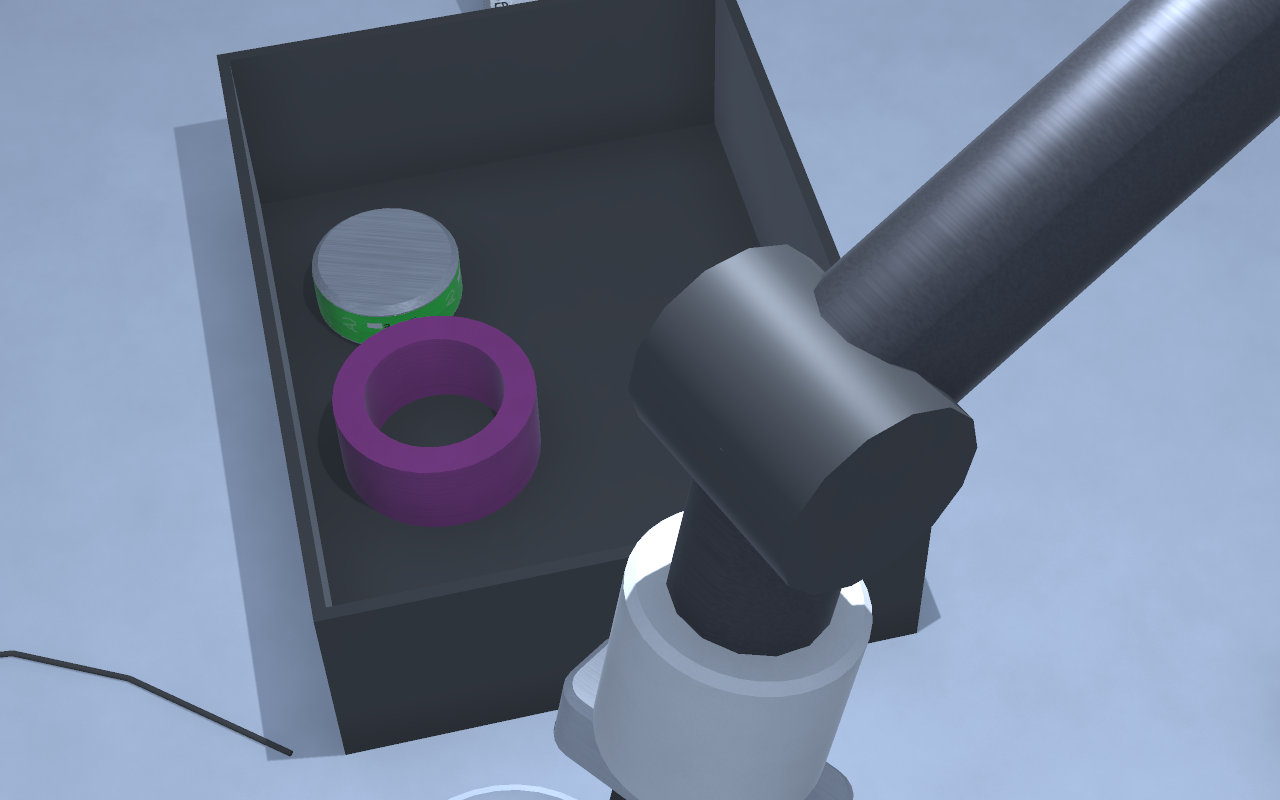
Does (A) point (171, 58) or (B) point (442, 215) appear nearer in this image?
(B) point (442, 215)

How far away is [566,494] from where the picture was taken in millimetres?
1210

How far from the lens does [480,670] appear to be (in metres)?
1.083

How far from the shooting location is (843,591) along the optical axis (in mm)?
646

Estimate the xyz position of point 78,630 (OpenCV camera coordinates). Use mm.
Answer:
(-295, 121, 1164)

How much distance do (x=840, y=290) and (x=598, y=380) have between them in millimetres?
688

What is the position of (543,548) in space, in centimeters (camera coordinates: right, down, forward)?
(-5.2, 8.0, 118.7)

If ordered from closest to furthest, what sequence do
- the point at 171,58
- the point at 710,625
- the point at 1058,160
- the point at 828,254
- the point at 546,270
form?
the point at 1058,160 < the point at 710,625 < the point at 828,254 < the point at 546,270 < the point at 171,58

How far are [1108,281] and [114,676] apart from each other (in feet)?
1.998

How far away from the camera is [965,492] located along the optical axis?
47.61 inches

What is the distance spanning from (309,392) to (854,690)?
0.358m

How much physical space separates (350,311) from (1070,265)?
0.736 m

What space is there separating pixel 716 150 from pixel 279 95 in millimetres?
272

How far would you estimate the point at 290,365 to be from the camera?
1273mm

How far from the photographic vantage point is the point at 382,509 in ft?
3.937

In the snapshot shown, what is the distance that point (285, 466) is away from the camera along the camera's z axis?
1.230 meters

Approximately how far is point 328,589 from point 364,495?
0.071 meters

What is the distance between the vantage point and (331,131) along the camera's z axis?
1324 mm

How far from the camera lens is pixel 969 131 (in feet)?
4.554

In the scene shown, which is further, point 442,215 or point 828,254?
point 442,215

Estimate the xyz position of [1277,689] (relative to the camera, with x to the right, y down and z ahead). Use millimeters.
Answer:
(324, 147, 1126)

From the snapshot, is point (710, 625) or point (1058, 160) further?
point (710, 625)

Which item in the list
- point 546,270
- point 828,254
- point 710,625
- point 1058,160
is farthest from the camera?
point 546,270
